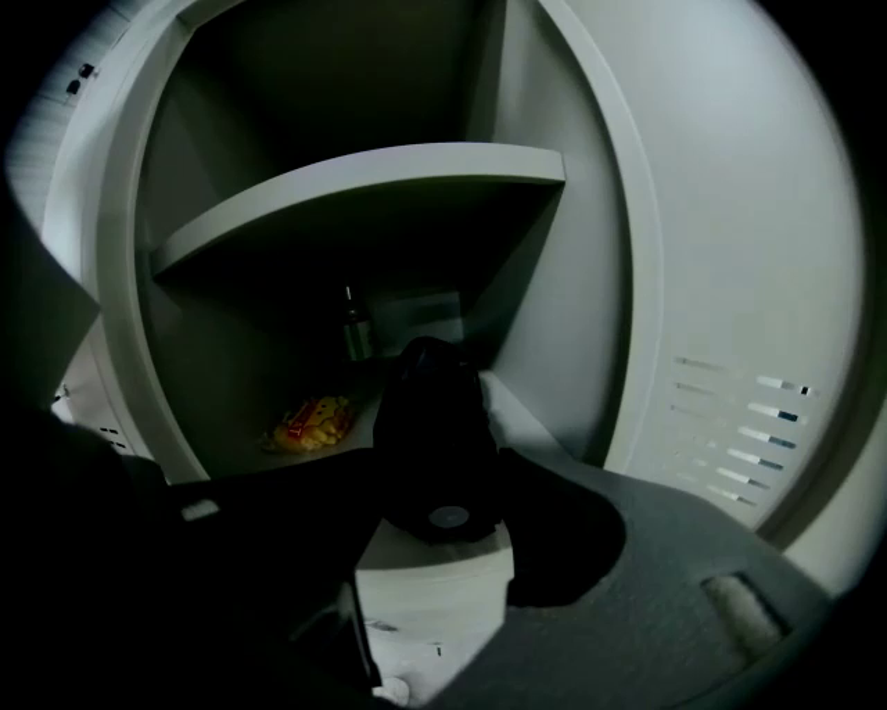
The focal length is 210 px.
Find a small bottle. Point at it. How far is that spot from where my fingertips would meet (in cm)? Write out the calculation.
Where the fingertips would meet: at (431, 448), depth ~ 10.7 cm
Small bottle: at (355, 323), depth ~ 38.5 cm
Ahead = object depth - fingertip depth = 38.5 - 10.7 = 27.8 cm
Right of the fingertips ~ -16.5 cm
Down from the fingertips ~ -10.3 cm
Straight-line distance = sqrt(ahead**2 + right**2 + down**2) = sqrt(27.8**2 + (-16.5)**2 + (-10.3)**2) = 33.9 cm
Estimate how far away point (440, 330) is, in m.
0.46
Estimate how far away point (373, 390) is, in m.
0.31
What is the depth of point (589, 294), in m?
0.10
